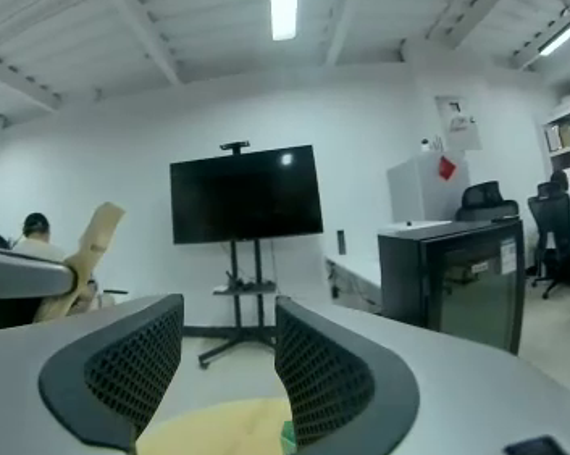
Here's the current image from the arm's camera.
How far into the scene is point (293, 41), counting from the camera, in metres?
3.02
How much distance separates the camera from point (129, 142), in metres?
3.17
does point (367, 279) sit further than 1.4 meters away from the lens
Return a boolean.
True
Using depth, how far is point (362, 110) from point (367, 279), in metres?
2.74
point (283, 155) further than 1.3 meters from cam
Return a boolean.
True
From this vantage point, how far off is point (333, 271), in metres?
3.43
